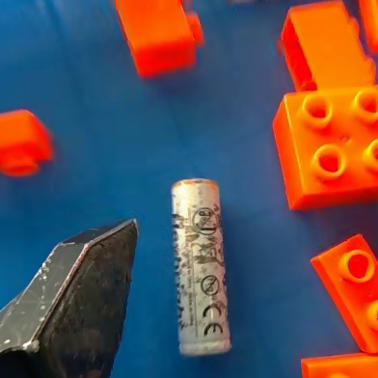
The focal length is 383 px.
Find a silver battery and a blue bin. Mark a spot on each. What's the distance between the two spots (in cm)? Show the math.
Silver battery: pixel (200, 265), depth ≈ 10.4 cm
Blue bin: pixel (46, 56), depth ≈ 12.6 cm
Offset across the image ≈ 8.6 cm
Depth offset = 12.6 - 10.4 = 2.2 cm
Total distance = √(offset across the image² + depth offset²) = √(8.6² + 2.2²) = 8.9 cm
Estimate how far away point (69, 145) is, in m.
0.117
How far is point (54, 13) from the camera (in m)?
0.132
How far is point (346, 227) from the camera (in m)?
0.120
